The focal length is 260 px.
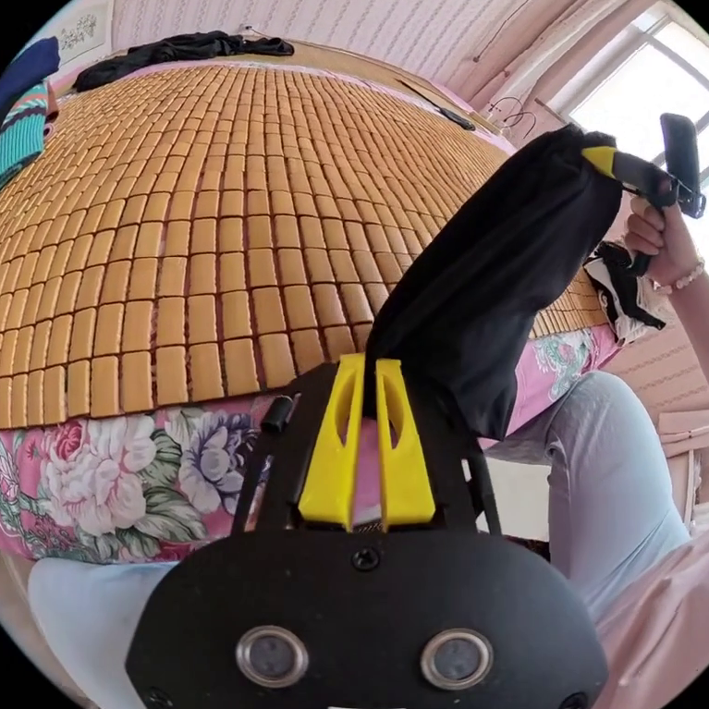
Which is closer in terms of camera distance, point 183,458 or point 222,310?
point 183,458

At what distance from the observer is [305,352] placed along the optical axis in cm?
20.1

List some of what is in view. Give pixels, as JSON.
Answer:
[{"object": "black long sleeve", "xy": [493, 272]}]

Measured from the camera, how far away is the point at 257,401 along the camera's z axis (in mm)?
177

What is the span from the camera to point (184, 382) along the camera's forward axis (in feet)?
0.53

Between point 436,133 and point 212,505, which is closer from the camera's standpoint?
point 212,505

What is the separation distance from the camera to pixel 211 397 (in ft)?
0.54

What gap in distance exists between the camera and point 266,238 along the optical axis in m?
0.23

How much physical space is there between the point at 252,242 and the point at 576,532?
504 mm

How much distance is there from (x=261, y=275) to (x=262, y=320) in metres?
0.04

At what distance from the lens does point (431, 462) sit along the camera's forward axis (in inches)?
2.83

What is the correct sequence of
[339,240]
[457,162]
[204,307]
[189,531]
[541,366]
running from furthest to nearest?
[457,162]
[541,366]
[339,240]
[204,307]
[189,531]

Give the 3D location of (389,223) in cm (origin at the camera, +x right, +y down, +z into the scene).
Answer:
(4.2, -16.6, 30.3)

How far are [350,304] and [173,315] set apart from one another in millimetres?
150

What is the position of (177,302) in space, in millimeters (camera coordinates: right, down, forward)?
(-142, -41, 180)

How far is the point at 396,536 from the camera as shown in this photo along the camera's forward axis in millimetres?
49

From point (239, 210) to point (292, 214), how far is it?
0.06 meters

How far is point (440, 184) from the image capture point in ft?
1.36
